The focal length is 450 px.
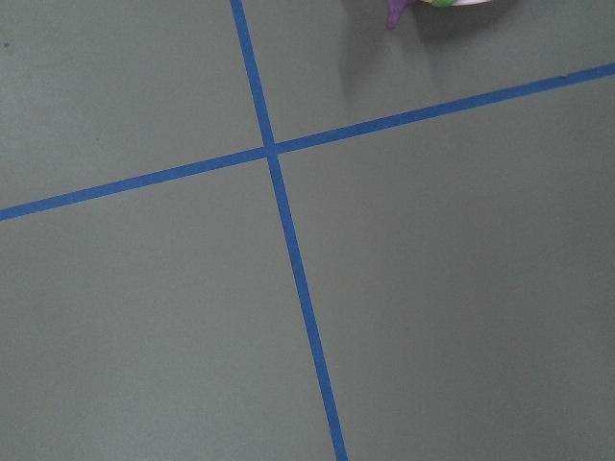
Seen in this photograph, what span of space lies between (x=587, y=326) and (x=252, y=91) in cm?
37.1

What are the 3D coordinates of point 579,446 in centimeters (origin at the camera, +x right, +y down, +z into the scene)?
(24.7, 19.4, 40.2)

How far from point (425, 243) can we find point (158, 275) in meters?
0.246

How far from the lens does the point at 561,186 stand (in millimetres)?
400

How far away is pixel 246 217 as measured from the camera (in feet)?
1.342

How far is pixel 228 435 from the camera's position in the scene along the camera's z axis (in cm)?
41.1

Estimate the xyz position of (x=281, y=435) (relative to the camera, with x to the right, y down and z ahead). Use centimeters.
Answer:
(-2.4, 18.7, 41.0)

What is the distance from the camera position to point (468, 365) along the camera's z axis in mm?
404

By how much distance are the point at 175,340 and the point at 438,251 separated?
10.03 inches

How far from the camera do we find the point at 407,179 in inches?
15.92

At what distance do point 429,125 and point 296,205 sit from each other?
0.140 meters

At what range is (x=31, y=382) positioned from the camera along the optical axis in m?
0.416

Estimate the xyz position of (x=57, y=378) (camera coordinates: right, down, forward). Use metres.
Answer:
(-0.234, 0.137, 0.415)

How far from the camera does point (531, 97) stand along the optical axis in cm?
40.1

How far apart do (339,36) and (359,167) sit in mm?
121

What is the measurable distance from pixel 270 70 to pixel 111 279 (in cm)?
24.1

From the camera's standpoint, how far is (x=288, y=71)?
0.407 metres

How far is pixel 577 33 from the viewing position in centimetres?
39.9
